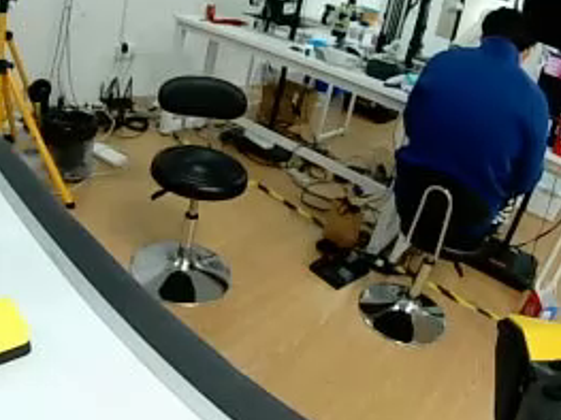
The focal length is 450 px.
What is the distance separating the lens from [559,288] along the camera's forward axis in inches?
82.82

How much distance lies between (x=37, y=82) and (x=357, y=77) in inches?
56.85

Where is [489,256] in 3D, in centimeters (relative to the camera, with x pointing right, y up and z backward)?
(108.6, -27.9, -217.0)

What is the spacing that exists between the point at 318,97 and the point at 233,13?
101.0cm

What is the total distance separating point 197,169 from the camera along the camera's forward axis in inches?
55.11

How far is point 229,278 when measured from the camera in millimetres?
1711

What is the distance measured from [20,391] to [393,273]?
6.047ft

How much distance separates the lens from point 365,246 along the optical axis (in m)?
2.060

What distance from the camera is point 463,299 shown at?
74.81 inches

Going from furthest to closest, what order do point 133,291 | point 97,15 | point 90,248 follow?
point 97,15, point 90,248, point 133,291

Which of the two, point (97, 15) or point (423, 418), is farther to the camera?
point (97, 15)

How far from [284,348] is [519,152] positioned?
37.74 inches

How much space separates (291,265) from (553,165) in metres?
1.108

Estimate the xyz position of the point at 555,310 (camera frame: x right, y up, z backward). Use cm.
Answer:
(106.0, -43.1, -148.4)

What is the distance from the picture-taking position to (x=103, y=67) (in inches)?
108.05

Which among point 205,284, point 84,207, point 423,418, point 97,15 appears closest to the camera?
point 423,418

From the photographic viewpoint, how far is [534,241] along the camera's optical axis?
258.2 cm

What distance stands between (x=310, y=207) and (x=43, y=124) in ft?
4.527

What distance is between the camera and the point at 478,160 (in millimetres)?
1222

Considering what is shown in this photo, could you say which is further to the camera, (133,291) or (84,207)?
(84,207)

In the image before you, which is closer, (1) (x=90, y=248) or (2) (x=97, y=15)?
(1) (x=90, y=248)

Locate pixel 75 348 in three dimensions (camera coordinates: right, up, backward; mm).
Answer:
(-170, -125, -345)

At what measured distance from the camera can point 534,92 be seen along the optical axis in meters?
1.140
